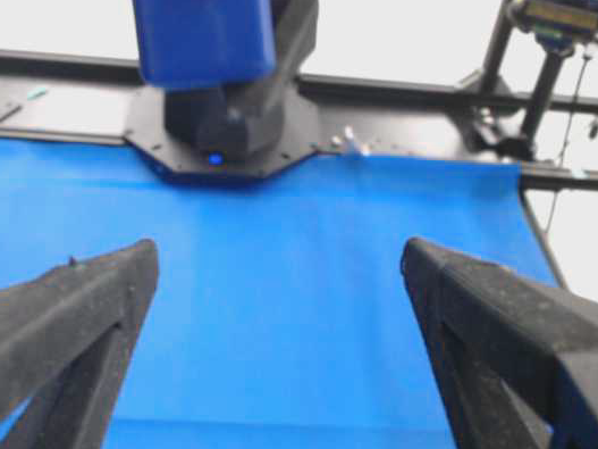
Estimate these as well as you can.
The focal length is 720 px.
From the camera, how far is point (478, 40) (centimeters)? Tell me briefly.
Measured from the camera, point (478, 40) is 104.8 cm away.
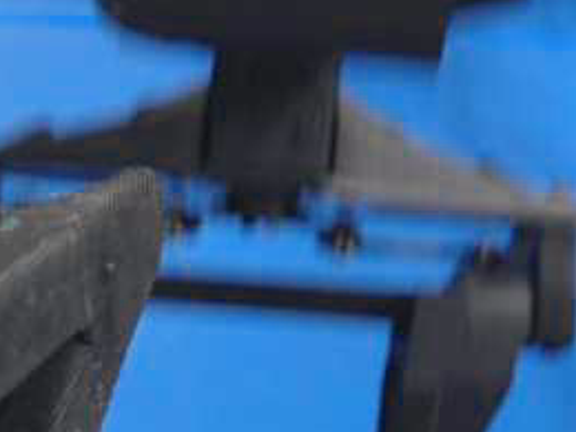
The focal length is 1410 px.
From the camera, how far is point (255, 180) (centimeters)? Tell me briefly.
Measured from the camera, point (255, 180) is 28.1 cm away.
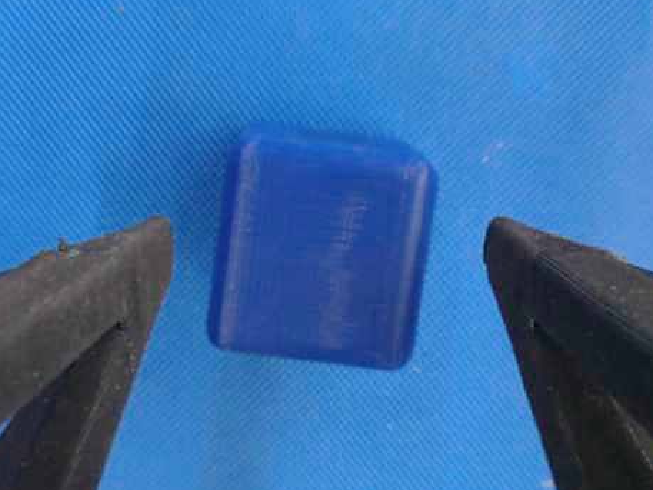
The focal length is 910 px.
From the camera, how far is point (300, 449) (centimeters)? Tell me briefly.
Measured from the camera, point (300, 449) is 22.3 cm away.
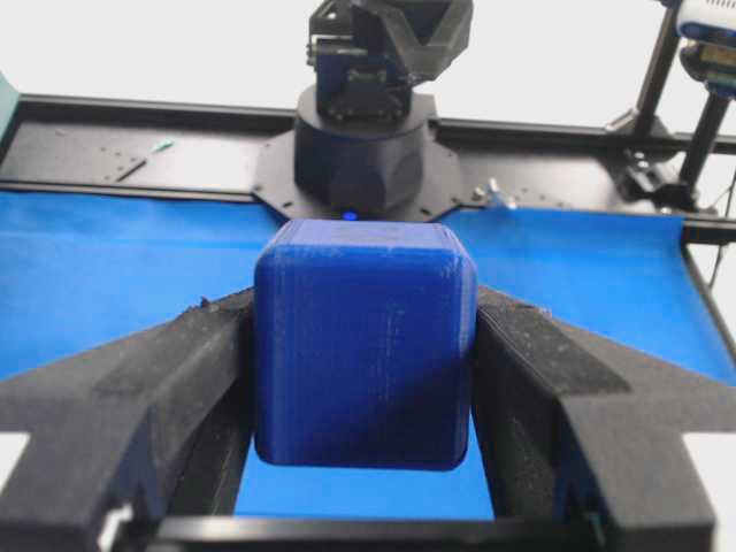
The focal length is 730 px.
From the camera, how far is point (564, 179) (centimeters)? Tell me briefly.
Measured from the camera, point (564, 179) is 75.8 cm away.
